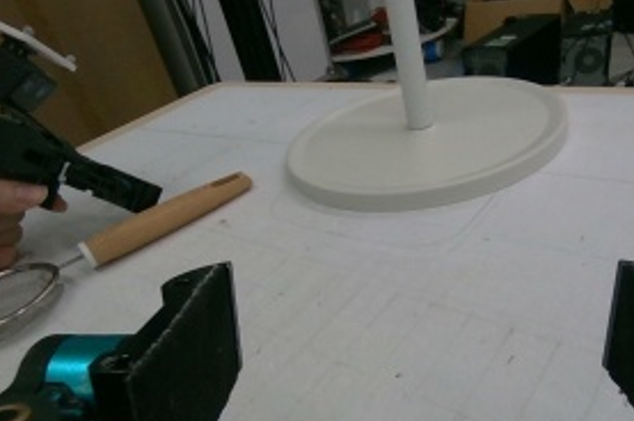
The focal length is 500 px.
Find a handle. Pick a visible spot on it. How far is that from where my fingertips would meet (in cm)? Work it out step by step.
Where the fingertips would meet: pixel (409, 300), depth ≈ 11.2 cm
Handle: pixel (179, 209), depth ≈ 33.9 cm
Forward = object depth - fingertip depth = 33.9 - 11.2 = 22.7 cm
Right of the fingertips ≈ -13.9 cm
Down from the fingertips ≈ -4.9 cm
Distance = sqrt(forward^2 + right^2 + down^2) = sqrt(22.7^2 + (-13.9)^2 + (-4.9)^2) = 27.1 cm
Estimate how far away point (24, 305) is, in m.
0.304
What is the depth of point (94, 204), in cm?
41.4
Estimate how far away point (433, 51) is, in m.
2.906
